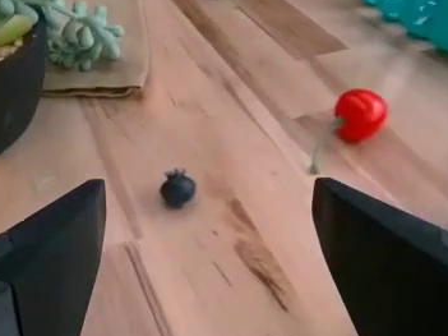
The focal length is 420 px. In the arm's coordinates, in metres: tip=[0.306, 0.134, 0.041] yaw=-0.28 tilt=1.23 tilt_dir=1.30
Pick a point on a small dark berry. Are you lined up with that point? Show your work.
Small dark berry: pixel (178, 188)
Where the gripper would land if lowered straight down: (207, 301)
Error right in the picture ≈ -0.011 m
Error up in the picture ≈ 0.044 m
Picture right, in the arm's axes = (cos(yaw), sin(yaw)) = (cos(-0.28), sin(-0.28)) = (0.961, -0.276)
Picture up, in the arm's axes = (-sin(yaw), cos(yaw)) = (0.276, 0.961)
Move = error right × picture right + error up × picture up = -0.011 × (0.961, -0.276) + 0.044 × (0.276, 0.961) = (0.002, 0.045) m
Target = tip + move = (0.306, 0.134) + (0.002, 0.045) = (0.308, 0.179) m
Distance to move = √(0.002² + 0.045²) = 0.045 m
Lined up (within 0.02 m)? 0.045 ≥ 0.02, so no
